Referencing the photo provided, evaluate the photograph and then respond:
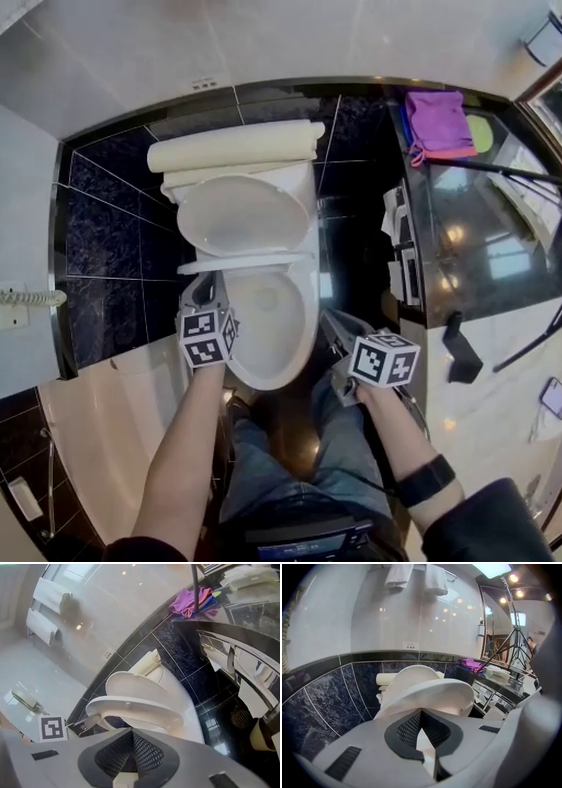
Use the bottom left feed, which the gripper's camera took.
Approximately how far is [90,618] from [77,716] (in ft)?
2.16

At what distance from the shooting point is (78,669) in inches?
22.55

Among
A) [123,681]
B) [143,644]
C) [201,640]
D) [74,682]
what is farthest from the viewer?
[74,682]

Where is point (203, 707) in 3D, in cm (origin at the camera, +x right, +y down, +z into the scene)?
(63.8, 29.9, 70.0)

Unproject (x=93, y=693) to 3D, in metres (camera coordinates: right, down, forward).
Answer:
(-0.438, 0.159, 0.704)

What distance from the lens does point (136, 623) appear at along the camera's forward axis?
41.8 cm

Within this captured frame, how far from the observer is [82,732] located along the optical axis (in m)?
0.17

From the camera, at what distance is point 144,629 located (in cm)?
43.6

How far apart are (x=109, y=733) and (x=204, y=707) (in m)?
0.94

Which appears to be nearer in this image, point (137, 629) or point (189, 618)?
point (189, 618)

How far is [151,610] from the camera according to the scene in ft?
1.26

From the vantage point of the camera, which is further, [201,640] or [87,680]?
[87,680]

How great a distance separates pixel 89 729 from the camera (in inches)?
7.67

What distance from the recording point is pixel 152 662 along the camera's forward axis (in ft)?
1.43

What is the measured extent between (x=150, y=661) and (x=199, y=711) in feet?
2.42

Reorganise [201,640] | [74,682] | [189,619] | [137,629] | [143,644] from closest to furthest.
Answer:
[189,619] → [201,640] → [137,629] → [143,644] → [74,682]

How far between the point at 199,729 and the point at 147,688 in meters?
0.35

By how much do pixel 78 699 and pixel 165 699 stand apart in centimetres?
65.0

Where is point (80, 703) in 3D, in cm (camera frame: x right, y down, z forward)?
(-47.6, 20.9, 55.3)

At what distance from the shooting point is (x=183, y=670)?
563mm

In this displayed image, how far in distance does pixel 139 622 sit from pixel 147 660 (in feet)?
0.70

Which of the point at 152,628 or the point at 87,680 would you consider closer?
the point at 152,628

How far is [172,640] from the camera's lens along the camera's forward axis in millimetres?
462
